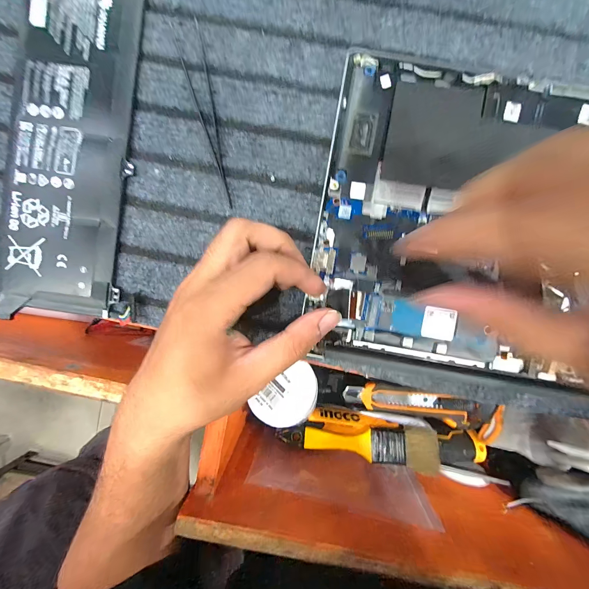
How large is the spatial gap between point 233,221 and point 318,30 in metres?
0.164

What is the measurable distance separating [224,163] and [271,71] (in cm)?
7.5

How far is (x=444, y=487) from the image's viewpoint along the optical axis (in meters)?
0.316

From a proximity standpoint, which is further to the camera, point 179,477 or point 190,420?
point 179,477

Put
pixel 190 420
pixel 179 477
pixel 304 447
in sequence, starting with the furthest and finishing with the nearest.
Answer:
pixel 304 447 → pixel 179 477 → pixel 190 420

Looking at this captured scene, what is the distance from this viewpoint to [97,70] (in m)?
0.202

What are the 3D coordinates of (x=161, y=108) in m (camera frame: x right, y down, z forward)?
(-0.100, -0.140, 0.206)

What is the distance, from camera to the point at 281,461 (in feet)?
1.037

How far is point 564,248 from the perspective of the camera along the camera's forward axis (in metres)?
0.081

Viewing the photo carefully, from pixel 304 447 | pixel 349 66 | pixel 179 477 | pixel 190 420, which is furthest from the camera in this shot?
pixel 304 447

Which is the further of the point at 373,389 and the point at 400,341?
the point at 373,389

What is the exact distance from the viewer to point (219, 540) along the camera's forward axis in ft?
0.722

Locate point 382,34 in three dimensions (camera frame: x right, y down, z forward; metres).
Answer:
(0.064, -0.190, 0.200)

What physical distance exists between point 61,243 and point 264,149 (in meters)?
0.167

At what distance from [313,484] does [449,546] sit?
0.129 m

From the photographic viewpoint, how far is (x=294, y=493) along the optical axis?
0.272 m

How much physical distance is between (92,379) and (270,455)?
0.679 ft

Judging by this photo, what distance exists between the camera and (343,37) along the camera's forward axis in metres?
0.201

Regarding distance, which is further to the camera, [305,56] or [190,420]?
[305,56]

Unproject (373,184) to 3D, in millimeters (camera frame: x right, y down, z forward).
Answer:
(55, -77, 193)

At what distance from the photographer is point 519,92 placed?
0.616 feet

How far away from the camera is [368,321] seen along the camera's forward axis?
0.194 m

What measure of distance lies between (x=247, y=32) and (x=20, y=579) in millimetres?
553
